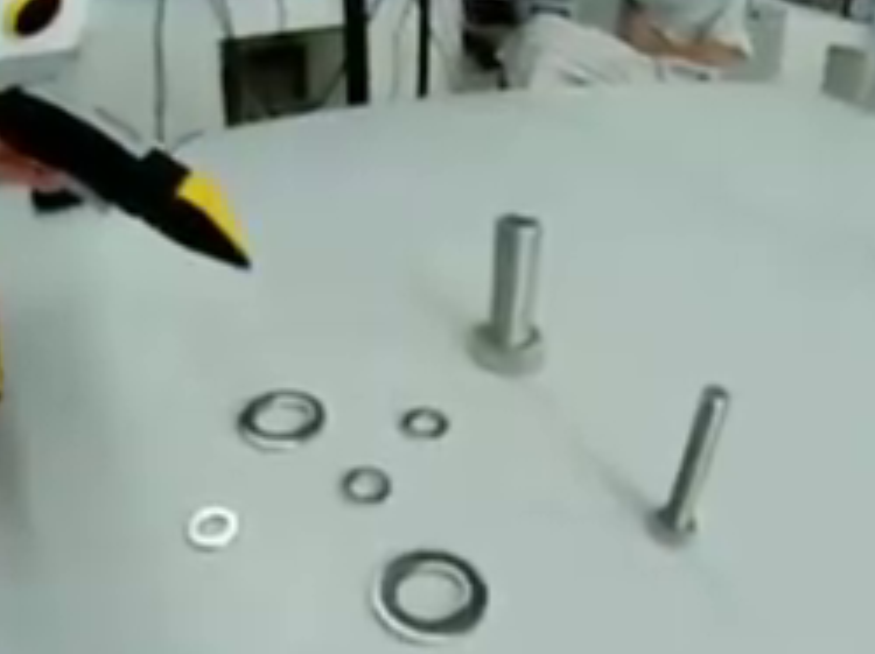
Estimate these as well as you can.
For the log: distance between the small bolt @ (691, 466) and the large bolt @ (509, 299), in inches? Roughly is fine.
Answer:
4 in
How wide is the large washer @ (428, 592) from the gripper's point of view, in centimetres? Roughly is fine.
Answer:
4 cm
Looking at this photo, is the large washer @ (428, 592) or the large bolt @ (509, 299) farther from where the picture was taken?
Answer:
The large bolt
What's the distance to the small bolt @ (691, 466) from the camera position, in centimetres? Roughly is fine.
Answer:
22 cm
